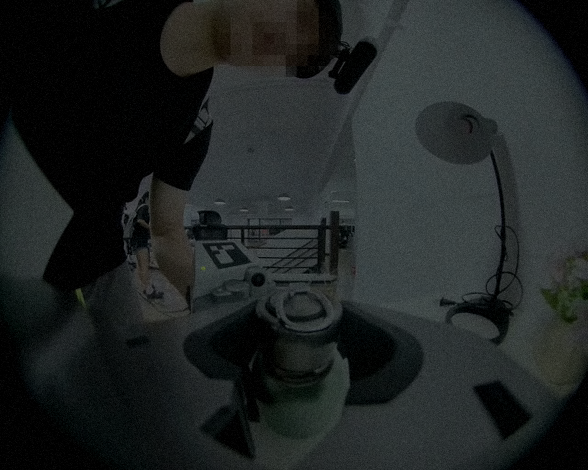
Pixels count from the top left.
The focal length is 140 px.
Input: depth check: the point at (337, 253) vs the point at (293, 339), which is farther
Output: the point at (337, 253)
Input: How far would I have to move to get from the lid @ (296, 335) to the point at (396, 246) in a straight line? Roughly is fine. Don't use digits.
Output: seven hundred eighty-four millimetres
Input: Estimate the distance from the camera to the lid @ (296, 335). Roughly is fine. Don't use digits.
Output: seventy-five millimetres
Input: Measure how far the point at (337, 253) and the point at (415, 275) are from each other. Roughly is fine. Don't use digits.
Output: one thousand eight hundred sixteen millimetres
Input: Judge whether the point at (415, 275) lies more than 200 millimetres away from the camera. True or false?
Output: true
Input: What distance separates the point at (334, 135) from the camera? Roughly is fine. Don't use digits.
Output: one thousand six hundred twenty millimetres
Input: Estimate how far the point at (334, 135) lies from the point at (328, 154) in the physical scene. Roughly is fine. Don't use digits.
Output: four hundred sixty-one millimetres
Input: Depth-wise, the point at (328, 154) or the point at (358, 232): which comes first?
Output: the point at (358, 232)
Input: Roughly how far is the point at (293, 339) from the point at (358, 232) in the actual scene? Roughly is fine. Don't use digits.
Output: one thousand two hundred thirty-one millimetres
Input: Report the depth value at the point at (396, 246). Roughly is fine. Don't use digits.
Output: six hundred sixty millimetres
